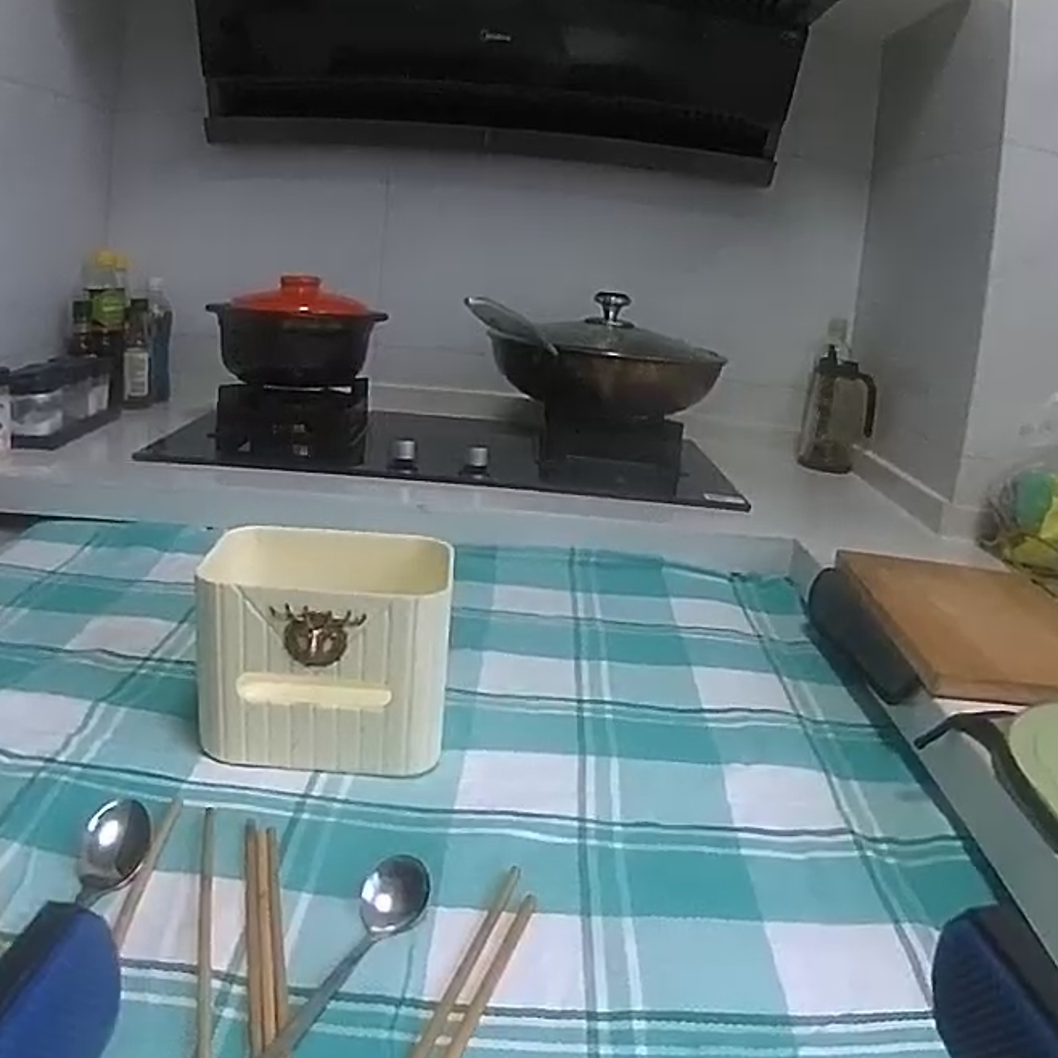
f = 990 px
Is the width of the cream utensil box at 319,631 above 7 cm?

Yes

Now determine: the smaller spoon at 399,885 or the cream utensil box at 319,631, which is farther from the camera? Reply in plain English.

The cream utensil box is more distant.

